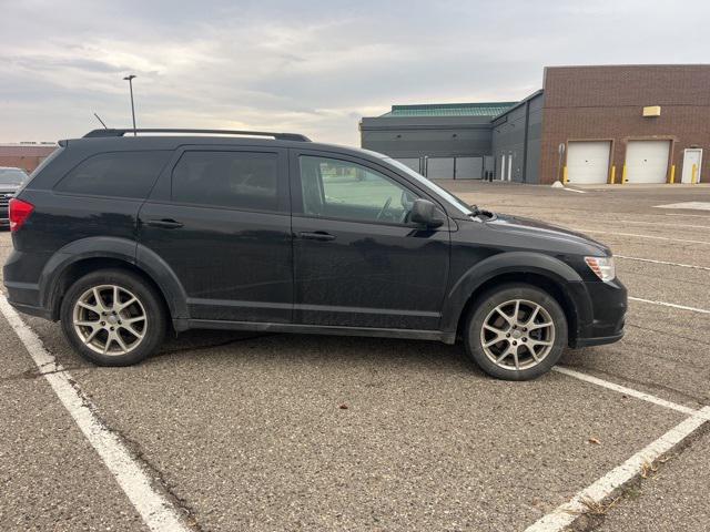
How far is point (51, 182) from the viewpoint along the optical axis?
421cm

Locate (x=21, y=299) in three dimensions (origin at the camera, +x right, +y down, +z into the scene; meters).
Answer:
(-2.66, 0.27, 4.23)

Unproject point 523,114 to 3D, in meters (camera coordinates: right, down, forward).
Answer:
(14.39, -12.96, 45.47)

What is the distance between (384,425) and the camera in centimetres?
332

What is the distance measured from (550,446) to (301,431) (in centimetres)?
148

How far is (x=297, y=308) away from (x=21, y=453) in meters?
1.94

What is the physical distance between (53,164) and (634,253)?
369 inches

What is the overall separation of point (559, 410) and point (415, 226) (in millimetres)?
1605

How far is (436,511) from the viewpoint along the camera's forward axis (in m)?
2.50

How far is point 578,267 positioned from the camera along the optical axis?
12.9ft

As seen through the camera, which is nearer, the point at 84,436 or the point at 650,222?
the point at 84,436

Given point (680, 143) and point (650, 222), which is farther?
point (680, 143)

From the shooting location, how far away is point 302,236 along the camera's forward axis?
3.95m

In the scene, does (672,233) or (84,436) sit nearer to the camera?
(84,436)

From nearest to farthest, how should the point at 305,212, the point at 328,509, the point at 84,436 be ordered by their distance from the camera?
the point at 328,509
the point at 84,436
the point at 305,212

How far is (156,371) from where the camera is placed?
161 inches

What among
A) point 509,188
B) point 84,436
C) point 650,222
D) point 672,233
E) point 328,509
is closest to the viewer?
point 328,509

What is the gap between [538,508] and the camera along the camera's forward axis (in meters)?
2.54

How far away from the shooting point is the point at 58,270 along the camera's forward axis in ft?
13.4

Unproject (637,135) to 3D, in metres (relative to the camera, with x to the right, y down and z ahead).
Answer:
(20.56, -9.49, 38.69)

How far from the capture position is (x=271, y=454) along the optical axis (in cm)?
296

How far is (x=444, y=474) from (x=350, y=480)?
500 millimetres

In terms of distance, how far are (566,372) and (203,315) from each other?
2894 mm
